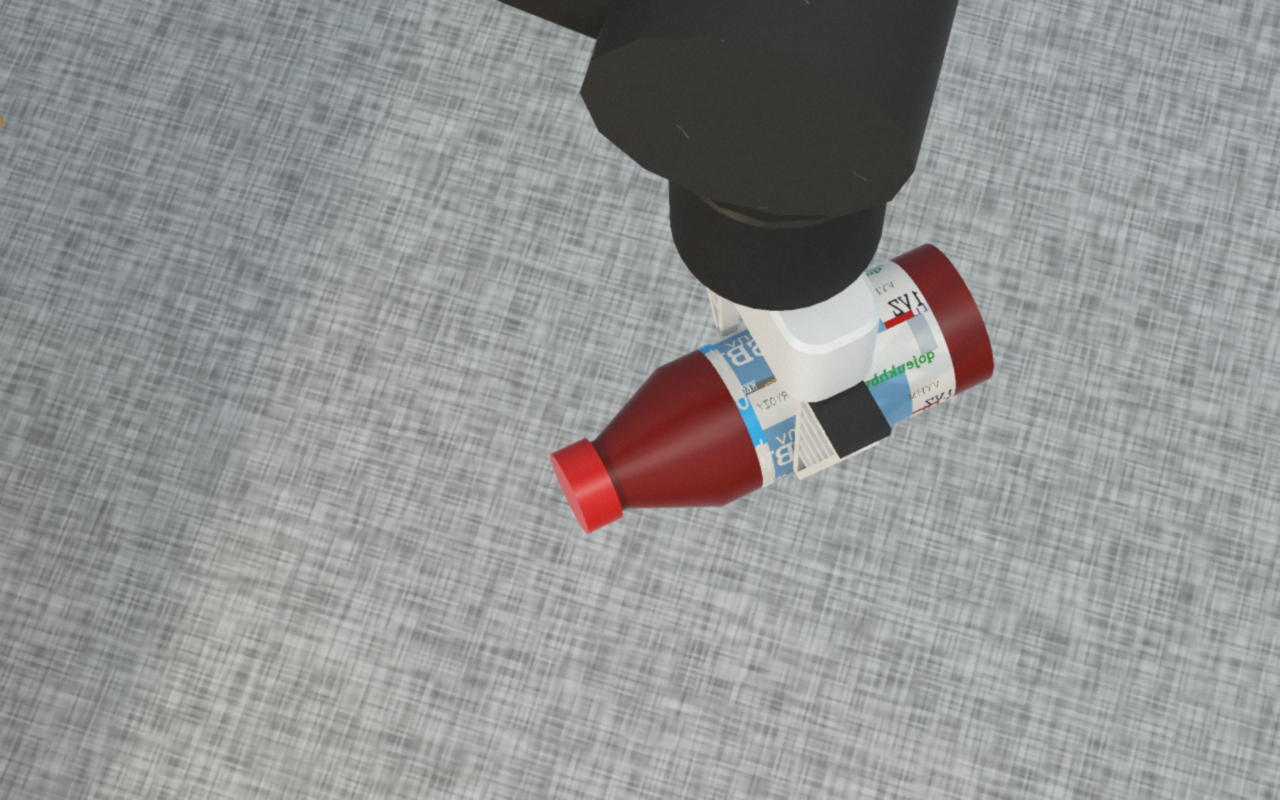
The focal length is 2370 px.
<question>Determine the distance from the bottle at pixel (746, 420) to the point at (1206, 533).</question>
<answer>0.94 m</answer>
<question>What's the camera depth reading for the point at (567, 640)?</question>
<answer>1.63 m</answer>
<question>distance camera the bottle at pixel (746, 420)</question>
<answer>0.78 m</answer>
